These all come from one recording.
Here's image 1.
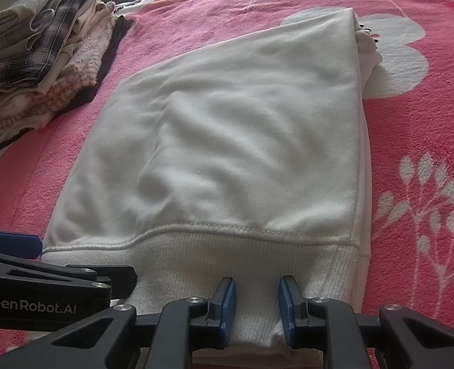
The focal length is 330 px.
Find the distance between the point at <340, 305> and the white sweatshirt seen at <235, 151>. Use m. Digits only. 0.129
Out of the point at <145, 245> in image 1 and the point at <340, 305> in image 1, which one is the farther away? point at <145, 245> in image 1
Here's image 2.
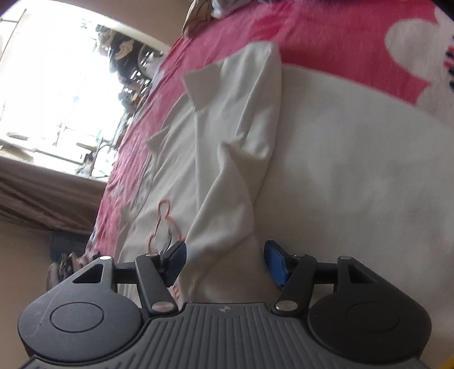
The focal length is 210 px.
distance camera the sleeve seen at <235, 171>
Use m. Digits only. 0.146
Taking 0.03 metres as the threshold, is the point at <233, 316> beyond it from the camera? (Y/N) Y
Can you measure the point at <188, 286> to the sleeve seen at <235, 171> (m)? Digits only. 0.087
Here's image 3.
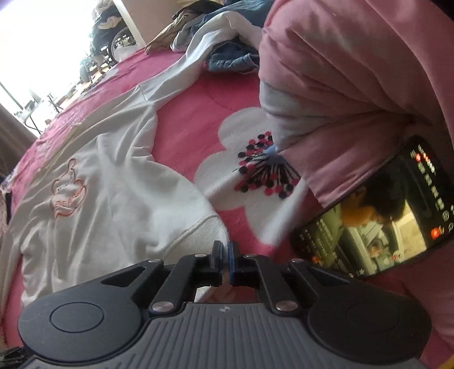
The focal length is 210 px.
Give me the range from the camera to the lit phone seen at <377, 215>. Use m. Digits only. 0.125
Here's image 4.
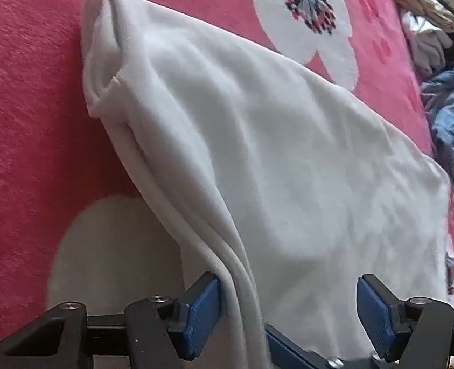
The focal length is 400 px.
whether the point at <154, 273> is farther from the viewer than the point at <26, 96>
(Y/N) Y
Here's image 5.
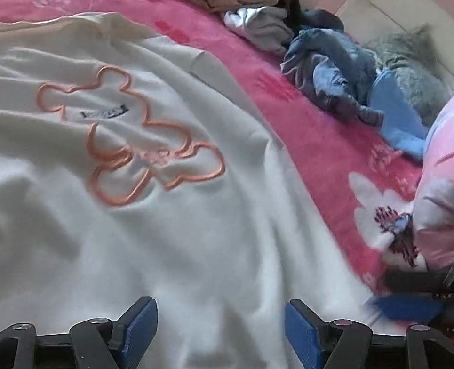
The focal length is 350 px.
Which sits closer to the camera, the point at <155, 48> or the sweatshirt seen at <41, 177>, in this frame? sweatshirt seen at <41, 177>
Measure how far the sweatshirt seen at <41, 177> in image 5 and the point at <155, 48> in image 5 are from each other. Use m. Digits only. 0.261
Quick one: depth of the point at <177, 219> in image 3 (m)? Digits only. 0.198
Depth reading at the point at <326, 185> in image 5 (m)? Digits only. 0.442
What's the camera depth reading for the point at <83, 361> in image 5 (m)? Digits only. 0.073
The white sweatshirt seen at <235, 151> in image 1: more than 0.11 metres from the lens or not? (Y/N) Y
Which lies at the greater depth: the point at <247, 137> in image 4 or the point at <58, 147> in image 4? point at <247, 137> in image 4
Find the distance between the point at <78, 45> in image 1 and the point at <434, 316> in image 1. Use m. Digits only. 0.531
